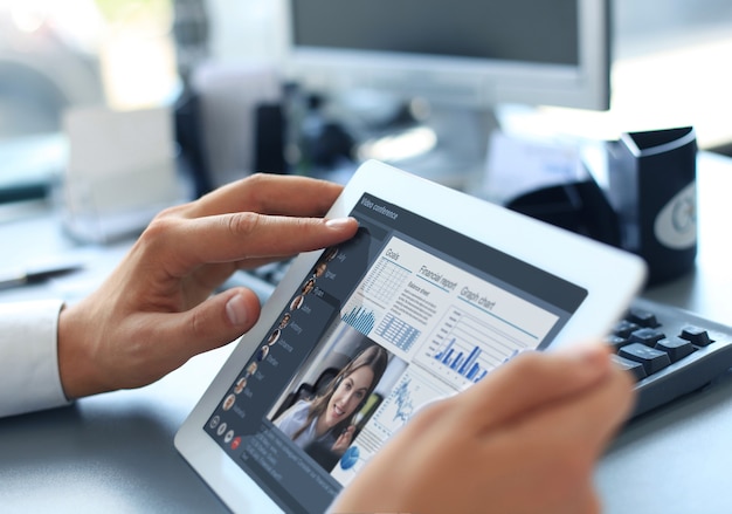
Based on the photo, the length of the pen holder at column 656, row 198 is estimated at 0.10 m.
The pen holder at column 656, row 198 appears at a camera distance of 0.91 m.
